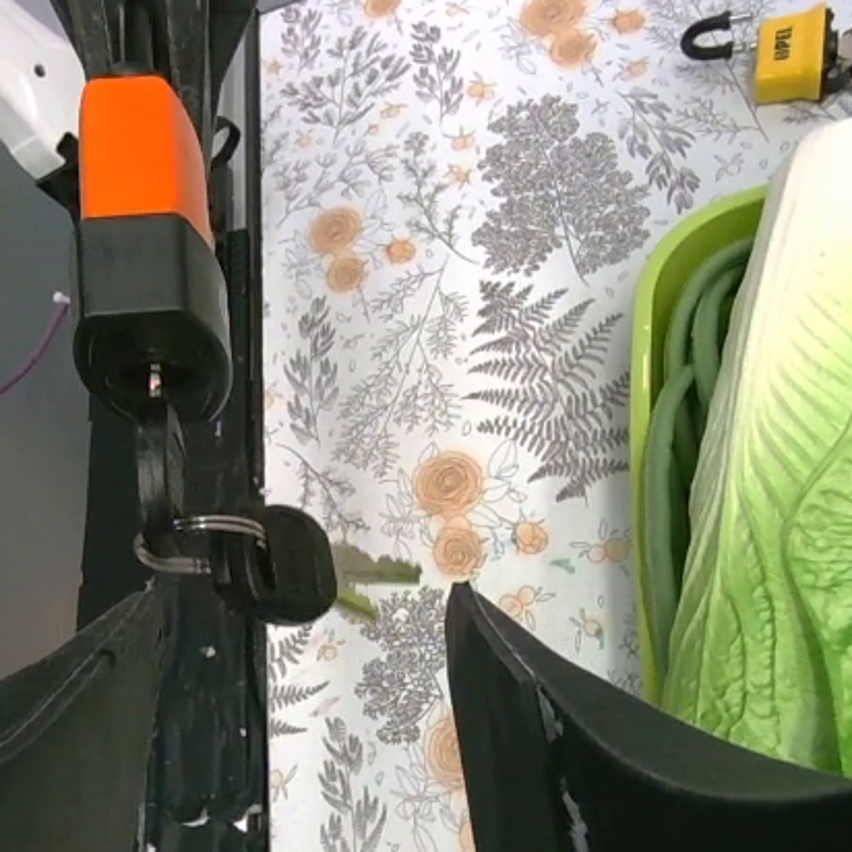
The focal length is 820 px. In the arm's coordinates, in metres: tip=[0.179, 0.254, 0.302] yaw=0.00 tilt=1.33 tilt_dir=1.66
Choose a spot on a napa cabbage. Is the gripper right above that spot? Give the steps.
Napa cabbage: pixel (819, 414)
Where the gripper would land: (305, 609)
Gap right in the picture ≈ 0.131 m
Gap up in the picture ≈ 0.097 m
Picture right, in the arm's axes = (cos(yaw), sin(yaw)) = (cos(0.00), sin(0.00)) = (1.000, 0.000)
Picture up, in the arm's axes = (-sin(yaw), cos(yaw)) = (0.000, 1.000)
Move = gap right · picture right + gap up · picture up = 0.131 · (1.000, 0.000) + 0.097 · (0.000, 1.000) = (0.131, 0.097) m
New position = tip + move = (0.179, 0.254) + (0.131, 0.097) = (0.310, 0.351) m
Distance to move = √(0.131² + 0.097²) = 0.163 m
Lined up (within 0.02 m)? 0.163 ≥ 0.02, so no
